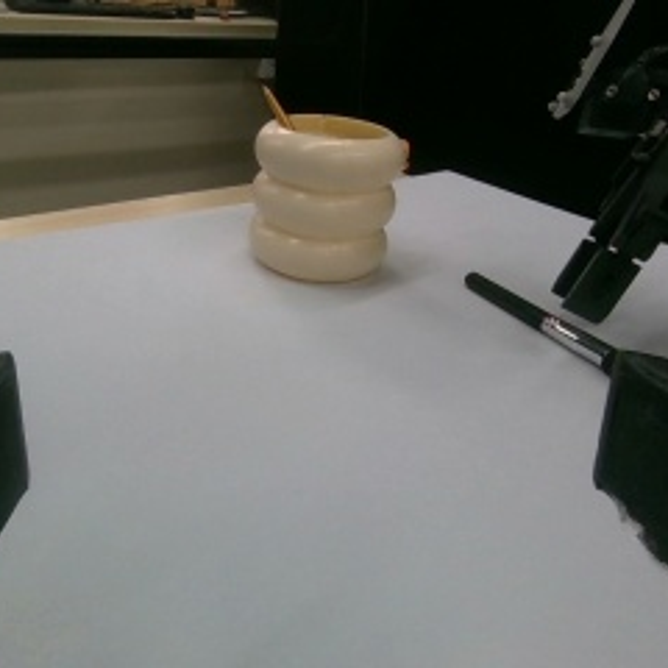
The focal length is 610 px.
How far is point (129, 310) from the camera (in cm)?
37.5
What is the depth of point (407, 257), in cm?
48.3
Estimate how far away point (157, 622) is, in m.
0.20
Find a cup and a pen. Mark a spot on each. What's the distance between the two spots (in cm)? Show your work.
Cup: at (332, 160), depth ~ 37.9 cm
Pen: at (594, 352), depth ~ 35.6 cm
Offset in the image plane ~ 19.4 cm
Depth offset = 37.9 - 35.6 = 2.3 cm
Total distance = sqrt(offset in the image plane**2 + depth offset**2) = sqrt(19.4**2 + 2.3**2) = 19.5 cm
